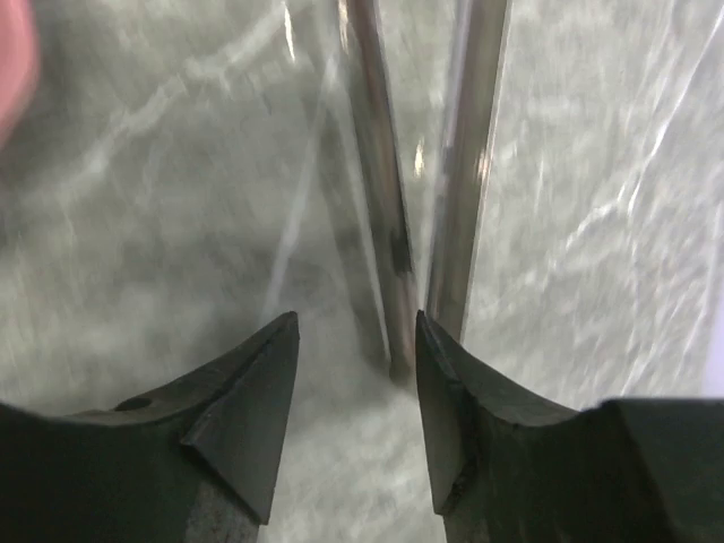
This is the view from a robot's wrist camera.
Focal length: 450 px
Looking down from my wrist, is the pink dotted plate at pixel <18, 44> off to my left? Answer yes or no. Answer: yes
